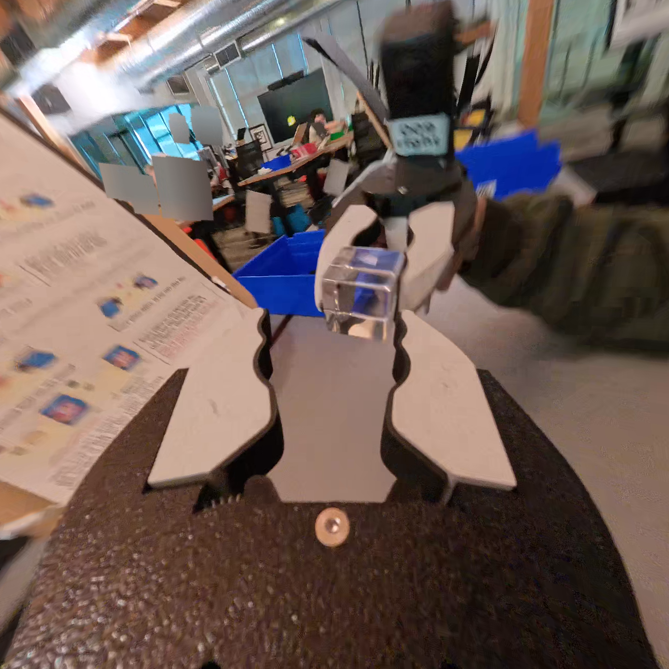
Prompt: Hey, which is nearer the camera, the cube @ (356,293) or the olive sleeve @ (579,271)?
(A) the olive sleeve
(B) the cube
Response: (B) the cube

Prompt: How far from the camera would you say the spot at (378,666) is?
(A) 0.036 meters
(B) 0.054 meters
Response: (A) 0.036 meters

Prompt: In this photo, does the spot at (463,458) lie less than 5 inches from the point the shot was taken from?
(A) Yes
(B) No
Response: (A) Yes

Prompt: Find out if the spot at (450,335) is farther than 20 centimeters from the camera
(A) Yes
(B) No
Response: (A) Yes

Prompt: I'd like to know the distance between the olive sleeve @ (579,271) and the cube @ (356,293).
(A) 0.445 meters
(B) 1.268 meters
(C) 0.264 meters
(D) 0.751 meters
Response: (C) 0.264 meters

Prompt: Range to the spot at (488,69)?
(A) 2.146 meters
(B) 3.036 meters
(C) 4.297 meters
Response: (C) 4.297 meters

